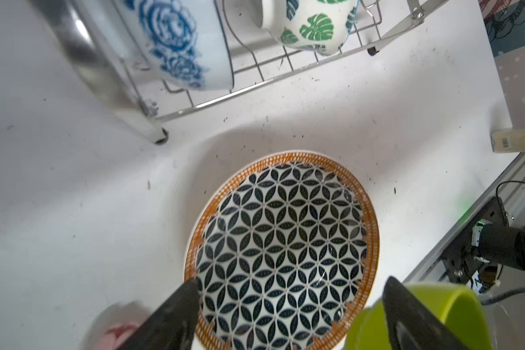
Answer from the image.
### The green-leaf bowl at (316, 10): which way does the blue-floral bowl at (168, 29) have to move to get there, right or left?
right

### If the robot picked up the blue-floral bowl at (168, 29), would it need to carry it left or right to reach the geometric plate at (279, 241)?
right

### For the gripper to reach the green-leaf bowl at (316, 10), is the correct image-space direction down or up?
up

